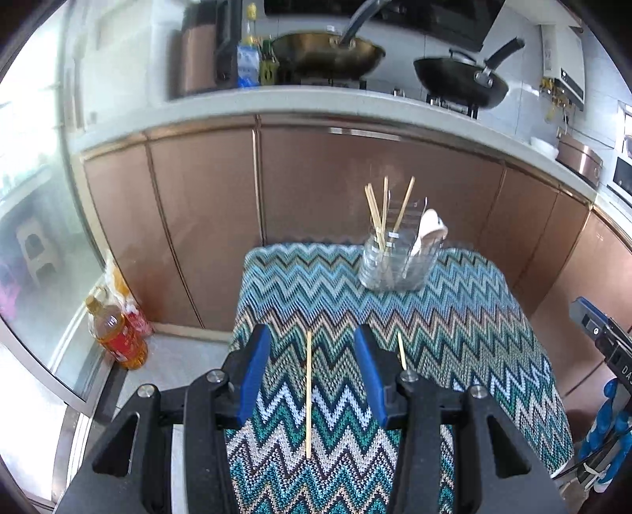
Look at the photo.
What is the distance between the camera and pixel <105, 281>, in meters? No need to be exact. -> I'd say 0.65 meters.
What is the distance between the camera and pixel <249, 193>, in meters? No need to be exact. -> I'd say 0.48 meters.
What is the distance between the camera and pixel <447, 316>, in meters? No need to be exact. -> I'd say 0.40 meters.
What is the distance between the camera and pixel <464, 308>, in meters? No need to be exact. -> I'd say 0.41 meters.
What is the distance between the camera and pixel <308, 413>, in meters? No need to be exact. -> I'd say 0.27 meters.
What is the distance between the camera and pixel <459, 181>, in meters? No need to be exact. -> I'd say 0.45 meters.
